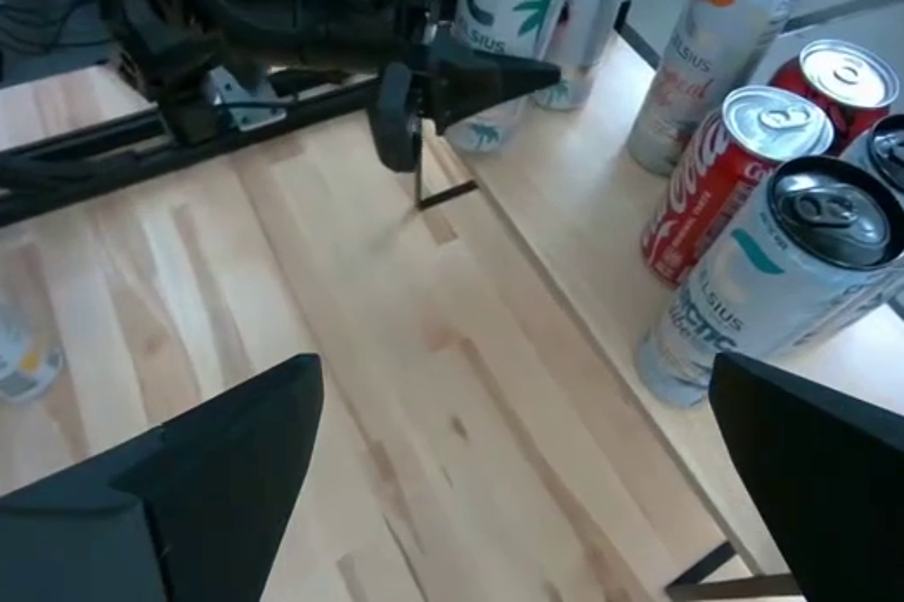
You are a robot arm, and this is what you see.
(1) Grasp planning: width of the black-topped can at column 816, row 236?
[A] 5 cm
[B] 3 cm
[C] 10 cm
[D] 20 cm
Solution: A
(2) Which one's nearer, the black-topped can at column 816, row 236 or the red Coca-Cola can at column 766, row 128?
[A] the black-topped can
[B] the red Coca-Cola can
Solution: A
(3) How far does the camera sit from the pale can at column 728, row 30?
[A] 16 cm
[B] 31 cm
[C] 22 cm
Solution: B
